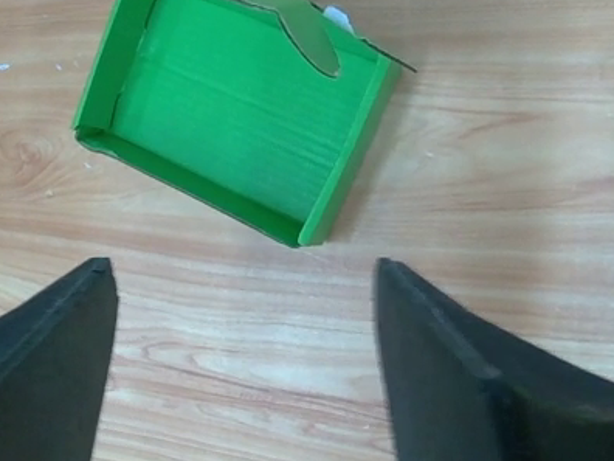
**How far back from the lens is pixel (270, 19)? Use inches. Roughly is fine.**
11 in

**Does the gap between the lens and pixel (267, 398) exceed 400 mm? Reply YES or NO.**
NO

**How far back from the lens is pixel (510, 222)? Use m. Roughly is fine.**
0.26 m

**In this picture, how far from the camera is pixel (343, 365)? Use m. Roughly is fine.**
0.28 m

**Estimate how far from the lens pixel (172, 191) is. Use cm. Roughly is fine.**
31 cm

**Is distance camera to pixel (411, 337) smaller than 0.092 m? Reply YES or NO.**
NO

